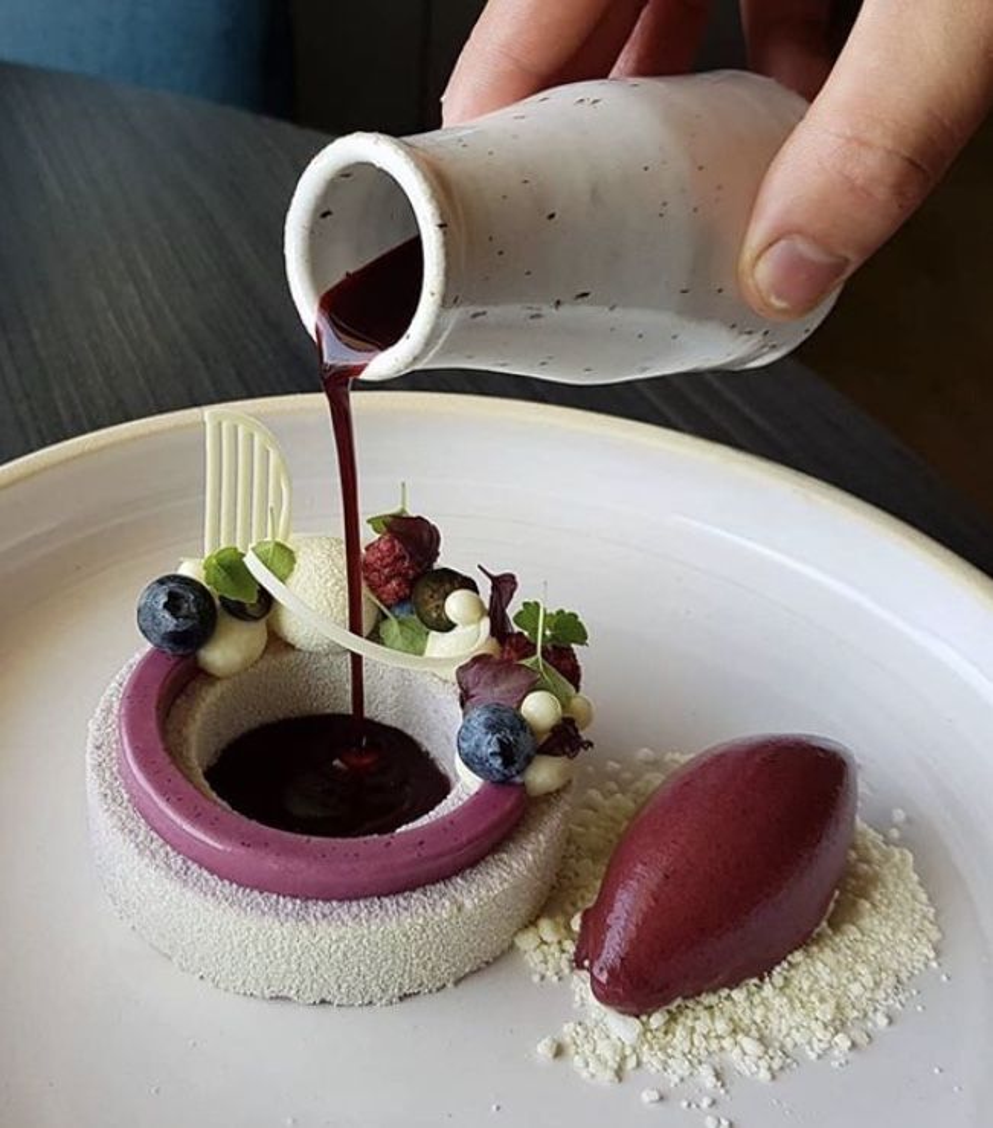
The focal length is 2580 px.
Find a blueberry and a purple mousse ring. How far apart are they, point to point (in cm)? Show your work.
Blueberry: pixel (176, 614), depth ≈ 42.7 cm
Purple mousse ring: pixel (275, 846), depth ≈ 40.2 cm
Gap across the image ≈ 4.0 cm
Depth gap = 42.7 - 40.2 = 2.5 cm
Distance = sqrt(gap across the image^2 + depth gap^2) = sqrt(4.0^2 + 2.5^2) = 4.7 cm
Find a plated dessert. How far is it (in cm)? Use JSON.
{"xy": [336, 785], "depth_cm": 43.3}
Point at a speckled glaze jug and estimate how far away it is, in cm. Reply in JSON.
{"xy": [560, 228], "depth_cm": 35.5}
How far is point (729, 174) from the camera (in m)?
0.373
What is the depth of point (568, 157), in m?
0.358
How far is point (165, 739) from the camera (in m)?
0.424
